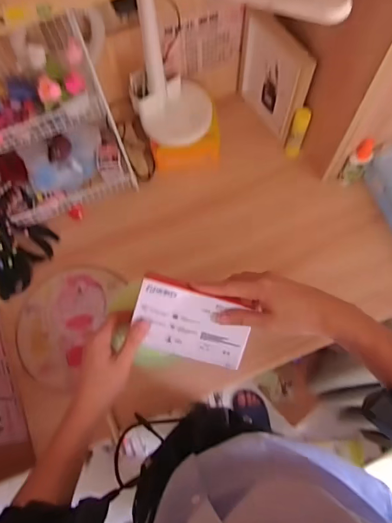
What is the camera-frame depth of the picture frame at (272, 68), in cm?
77.7
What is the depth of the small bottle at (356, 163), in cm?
77.7
